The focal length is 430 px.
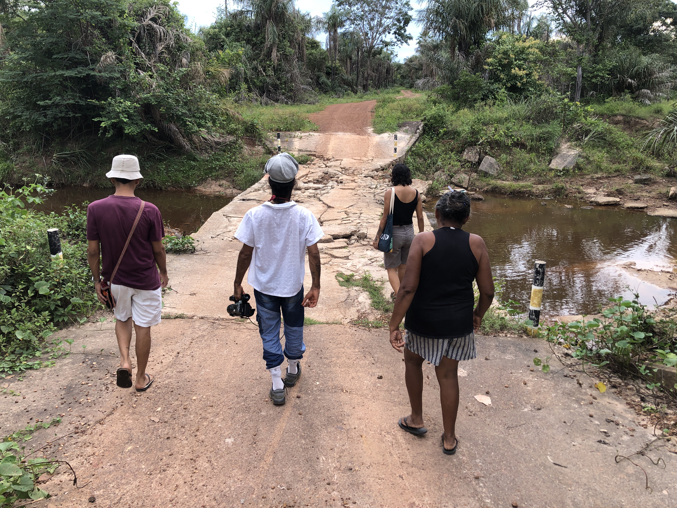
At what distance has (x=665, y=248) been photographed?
8.69 metres

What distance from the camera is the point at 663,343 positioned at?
11.6 feet

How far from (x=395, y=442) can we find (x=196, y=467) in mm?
1230

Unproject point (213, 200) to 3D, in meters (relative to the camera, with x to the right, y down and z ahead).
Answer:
(-3.90, -1.68, 13.53)

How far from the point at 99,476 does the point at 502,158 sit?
1435 cm

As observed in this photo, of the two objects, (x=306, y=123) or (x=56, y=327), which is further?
(x=306, y=123)

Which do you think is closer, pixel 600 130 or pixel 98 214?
pixel 98 214

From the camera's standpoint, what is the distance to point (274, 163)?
9.40 feet

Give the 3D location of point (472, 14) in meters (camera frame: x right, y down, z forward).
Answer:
(5.73, -10.24, 18.53)

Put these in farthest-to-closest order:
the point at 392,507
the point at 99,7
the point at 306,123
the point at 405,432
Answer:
the point at 306,123 → the point at 99,7 → the point at 405,432 → the point at 392,507

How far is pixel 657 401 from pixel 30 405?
4541 mm

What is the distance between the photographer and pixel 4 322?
3.81m

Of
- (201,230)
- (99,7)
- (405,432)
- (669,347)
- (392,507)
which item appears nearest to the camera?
(392,507)

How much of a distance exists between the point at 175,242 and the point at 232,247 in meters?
0.97

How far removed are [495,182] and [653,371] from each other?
427 inches

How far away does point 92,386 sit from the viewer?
3.32 m

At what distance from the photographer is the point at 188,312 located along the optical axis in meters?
4.76

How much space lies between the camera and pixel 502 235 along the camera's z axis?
9618 millimetres

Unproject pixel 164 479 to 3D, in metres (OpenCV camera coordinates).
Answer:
(-0.99, 1.28, 2.46)

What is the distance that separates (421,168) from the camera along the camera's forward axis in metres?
14.6

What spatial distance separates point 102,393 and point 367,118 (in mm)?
17743

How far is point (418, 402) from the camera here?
2.81 meters

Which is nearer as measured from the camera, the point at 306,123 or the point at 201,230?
the point at 201,230
